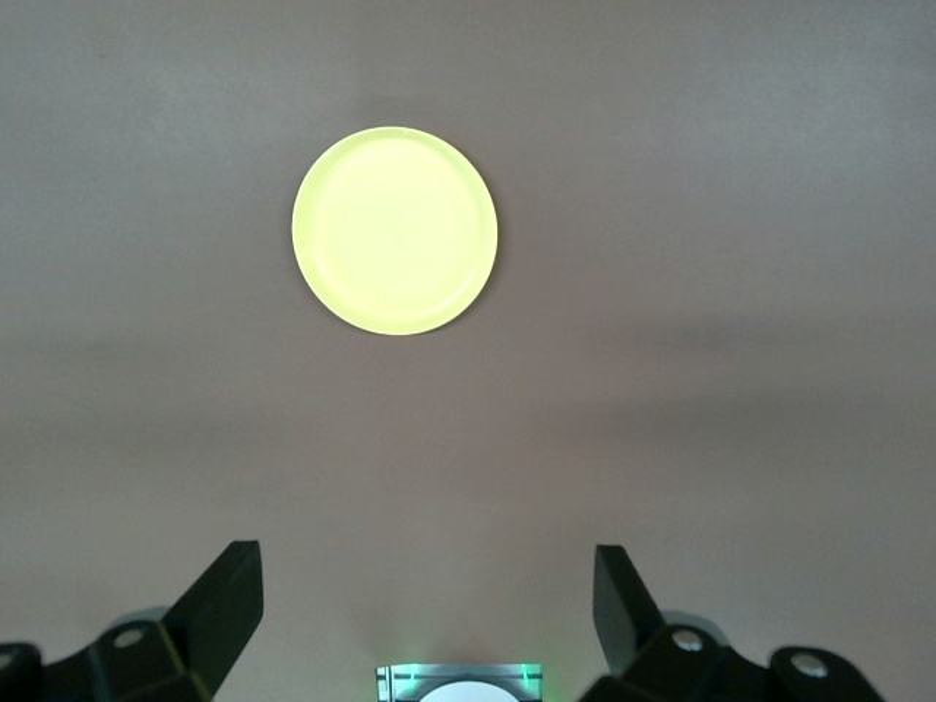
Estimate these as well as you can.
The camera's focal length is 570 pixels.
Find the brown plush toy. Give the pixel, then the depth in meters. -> I don't see any brown plush toy in this image.
